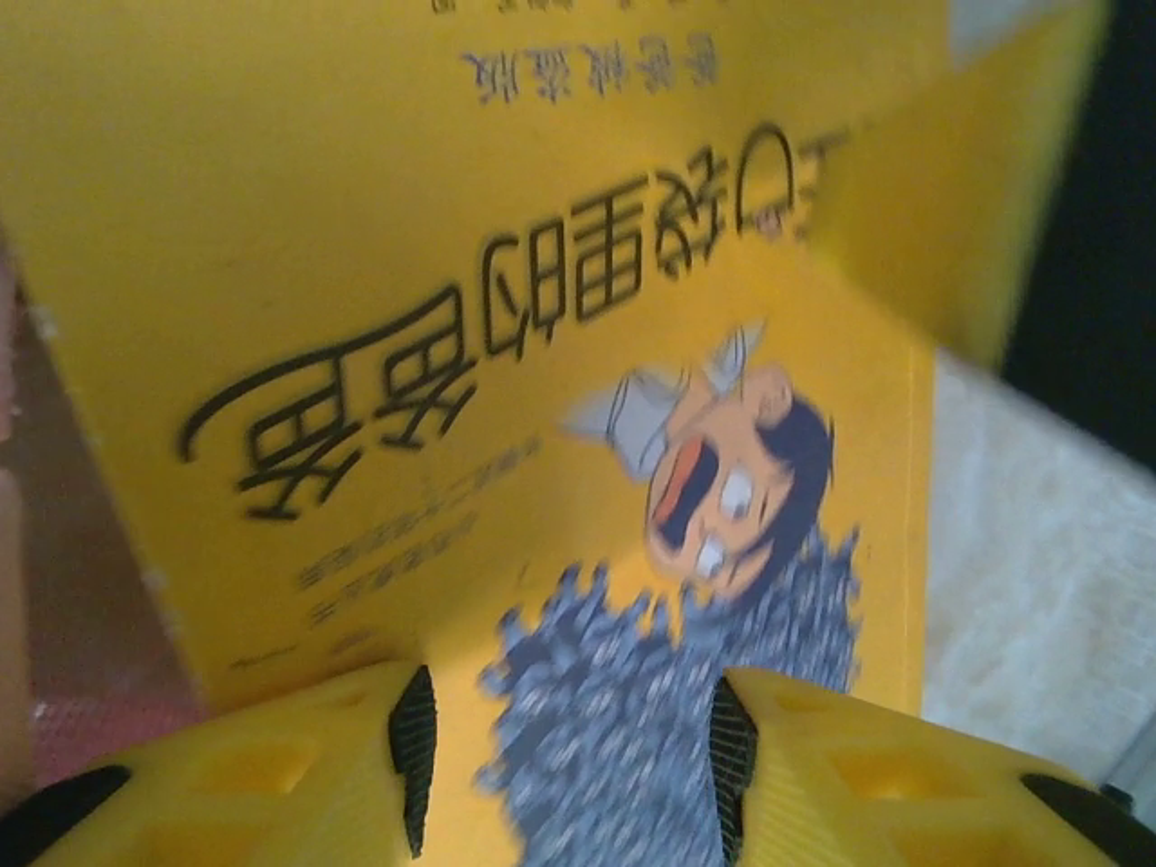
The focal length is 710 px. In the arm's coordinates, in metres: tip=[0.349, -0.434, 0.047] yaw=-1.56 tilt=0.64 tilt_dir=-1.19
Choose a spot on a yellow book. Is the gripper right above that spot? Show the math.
Yellow book: pixel (596, 362)
Going straight down, the gripper lands at: (519, 654)
Error right in the picture ≈ 0.012 m
Error up in the picture ≈ 0.042 m
Picture right, in the arm's axes = (cos(yaw), sin(yaw)) = (cos(-1.56), sin(-1.56)) = (0.011, -1.000)
Picture up, in the arm's axes = (-sin(yaw), cos(yaw)) = (1.000, 0.011)
Move = error right × picture right + error up × picture up = 0.012 × (0.011, -1.000) + 0.042 × (1.000, 0.011) = (0.042, -0.012) m
Target = tip + move = (0.349, -0.434) + (0.042, -0.012) = (0.391, -0.446) m
Length of the move = √(0.042² + (-0.012)²) = 0.044 m
Lined up (within 0.02 m)? 0.044 ≥ 0.02, so no
